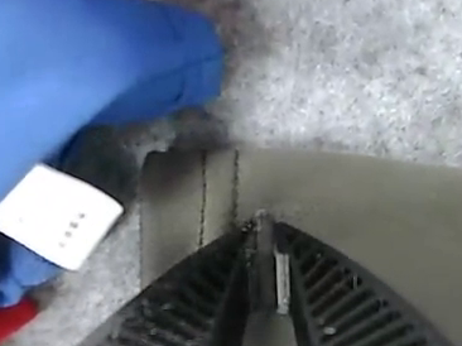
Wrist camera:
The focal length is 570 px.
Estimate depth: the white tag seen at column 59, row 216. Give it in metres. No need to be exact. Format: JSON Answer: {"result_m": 0.09}
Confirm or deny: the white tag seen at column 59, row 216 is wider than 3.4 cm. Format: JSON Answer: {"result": false}
